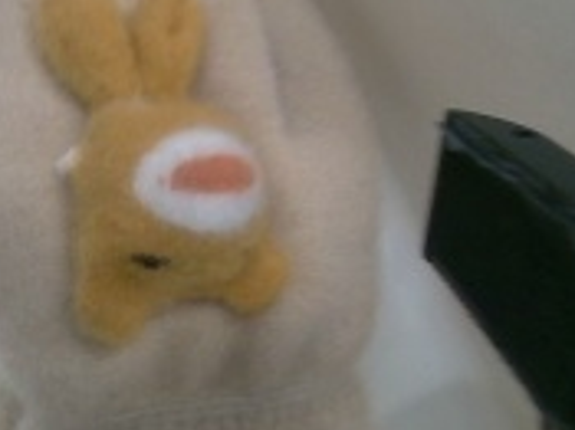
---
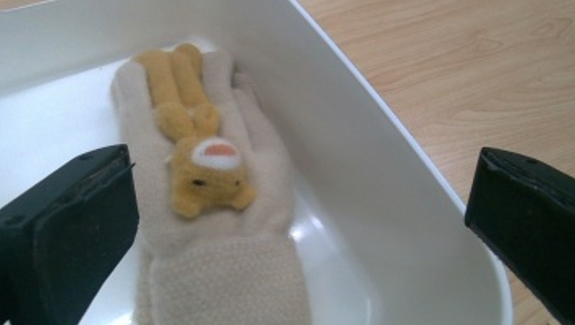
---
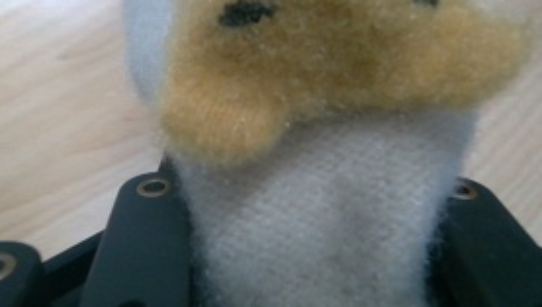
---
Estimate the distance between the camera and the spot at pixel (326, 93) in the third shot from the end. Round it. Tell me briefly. Looks like 6 inches.
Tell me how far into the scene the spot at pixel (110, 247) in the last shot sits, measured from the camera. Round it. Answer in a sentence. The spot at pixel (110, 247) in the last shot sits about 3 inches away.
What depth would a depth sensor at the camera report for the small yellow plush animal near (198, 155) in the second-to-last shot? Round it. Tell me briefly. About 6 inches from the camera.
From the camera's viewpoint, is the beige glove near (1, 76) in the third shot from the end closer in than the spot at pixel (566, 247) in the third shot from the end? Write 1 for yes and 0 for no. 0
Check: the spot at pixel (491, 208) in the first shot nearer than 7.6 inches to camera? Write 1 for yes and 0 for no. 1
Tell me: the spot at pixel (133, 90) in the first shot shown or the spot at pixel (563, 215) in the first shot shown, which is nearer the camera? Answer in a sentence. That would be the spot at pixel (563, 215) in the first shot shown.
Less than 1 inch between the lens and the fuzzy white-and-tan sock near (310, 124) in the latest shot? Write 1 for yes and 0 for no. 0
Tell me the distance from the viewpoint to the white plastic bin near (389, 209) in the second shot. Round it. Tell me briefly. 7 inches, roughly.
